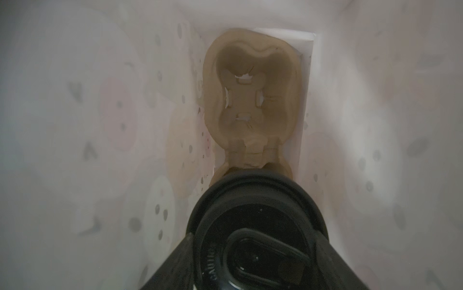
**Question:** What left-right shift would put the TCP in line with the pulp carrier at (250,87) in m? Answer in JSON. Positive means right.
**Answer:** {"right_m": 0.011}

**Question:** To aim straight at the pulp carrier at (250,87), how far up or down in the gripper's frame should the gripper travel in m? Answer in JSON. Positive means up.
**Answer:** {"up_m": 0.059}

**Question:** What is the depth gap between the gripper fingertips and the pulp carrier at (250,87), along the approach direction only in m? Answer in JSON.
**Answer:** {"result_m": 0.157}

